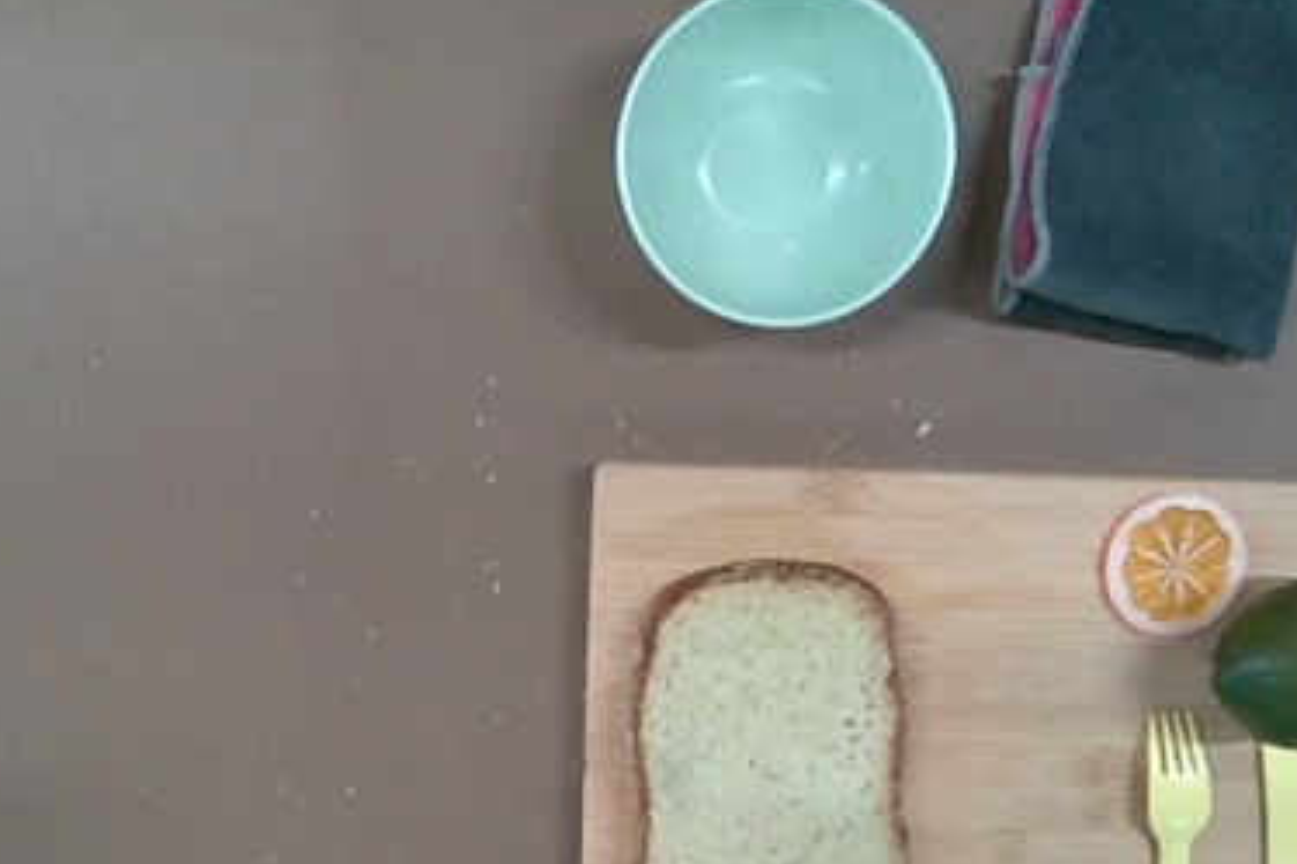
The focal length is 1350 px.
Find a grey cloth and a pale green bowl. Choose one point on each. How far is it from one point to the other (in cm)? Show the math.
Grey cloth: pixel (1166, 150), depth ≈ 50.3 cm
Pale green bowl: pixel (788, 116), depth ≈ 50.4 cm
Offset in the image plane ≈ 14.3 cm
Depth offset = 50.4 − 50.3 = 0.1 cm
Straight-line distance = √(offset in the image plane² + depth offset²) = √(14.3² + 0.1²) = 14.3 cm
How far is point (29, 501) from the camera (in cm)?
55.2
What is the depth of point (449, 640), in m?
0.560
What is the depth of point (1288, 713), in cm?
49.6
